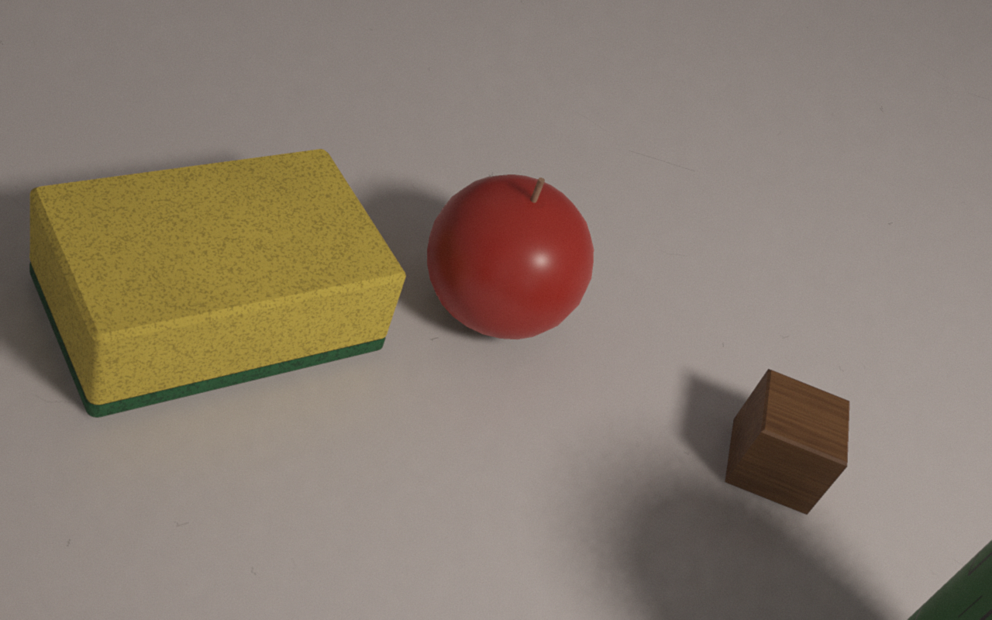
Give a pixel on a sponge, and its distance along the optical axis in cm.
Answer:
[208, 276], 38.7 cm

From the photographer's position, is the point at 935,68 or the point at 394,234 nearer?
the point at 394,234

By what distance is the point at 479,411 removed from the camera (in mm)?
434

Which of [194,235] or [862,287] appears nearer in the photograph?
[194,235]

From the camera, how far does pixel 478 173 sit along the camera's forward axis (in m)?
0.53

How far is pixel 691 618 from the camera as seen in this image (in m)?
0.40

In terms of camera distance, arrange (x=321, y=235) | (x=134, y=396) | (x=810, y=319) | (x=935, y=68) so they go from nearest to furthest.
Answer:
(x=134, y=396), (x=321, y=235), (x=810, y=319), (x=935, y=68)

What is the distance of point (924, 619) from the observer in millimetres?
342

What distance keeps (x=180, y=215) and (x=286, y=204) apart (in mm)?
38

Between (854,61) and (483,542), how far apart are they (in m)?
0.45

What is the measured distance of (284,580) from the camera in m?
0.36

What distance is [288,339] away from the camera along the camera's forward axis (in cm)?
40.5

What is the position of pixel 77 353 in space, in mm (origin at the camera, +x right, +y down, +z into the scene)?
(-136, 14, 379)

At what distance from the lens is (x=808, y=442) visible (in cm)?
42.3

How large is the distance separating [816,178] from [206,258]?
34.4cm

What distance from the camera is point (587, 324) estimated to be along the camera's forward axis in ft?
1.58

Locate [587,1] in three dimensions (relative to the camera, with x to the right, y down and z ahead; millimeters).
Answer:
(52, -176, 667)

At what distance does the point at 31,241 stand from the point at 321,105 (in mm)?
167
